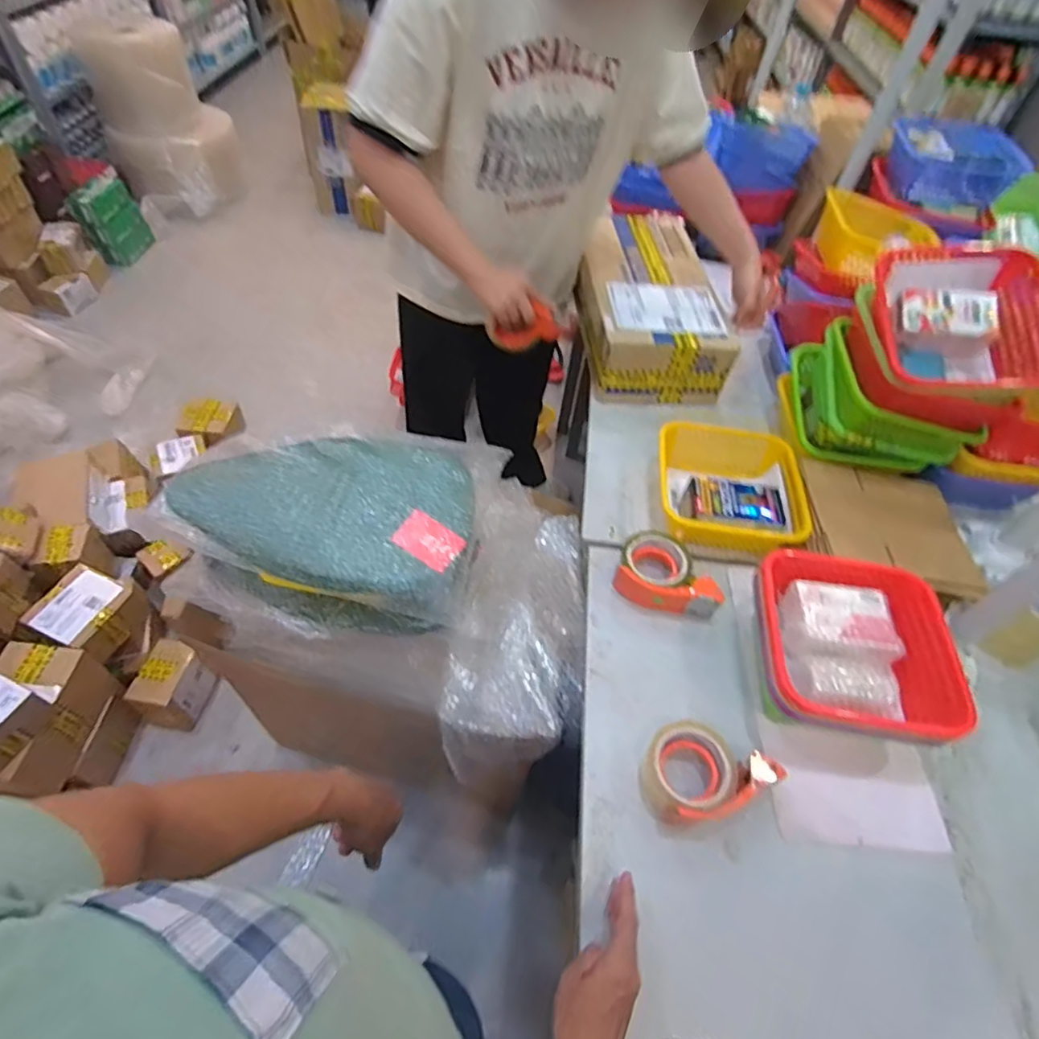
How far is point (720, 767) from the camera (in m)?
0.64
